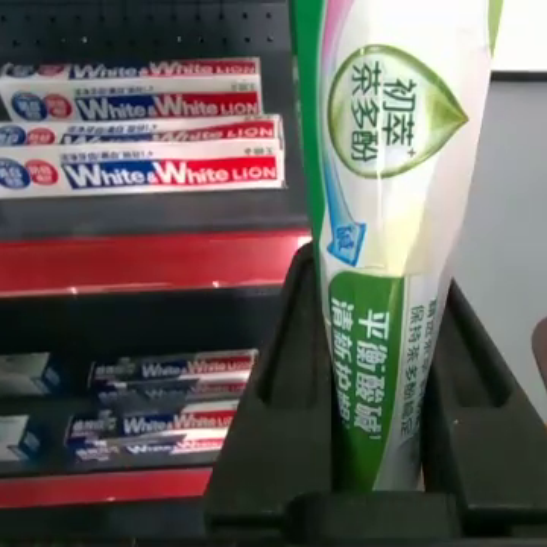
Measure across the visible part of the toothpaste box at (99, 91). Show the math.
Actual size: about 21.3 cm
Opposite edges: (1, 94), (260, 87)
Size in pixels = sqrt((260 - 1)^2 + (94 - 87)^2) = 259 px
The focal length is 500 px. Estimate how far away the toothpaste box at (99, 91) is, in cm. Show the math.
Depth = focal length * actual size / size in pixels = 500 * 21.3 / 259 = 41.1 cm
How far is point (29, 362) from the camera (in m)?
0.69
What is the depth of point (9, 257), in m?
0.35
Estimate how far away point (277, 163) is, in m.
0.37
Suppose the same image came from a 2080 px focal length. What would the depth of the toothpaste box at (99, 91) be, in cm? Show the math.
Depth = focal length * actual size / size in pixels = 2080 * 21.3 / 259 = 171.1 cm
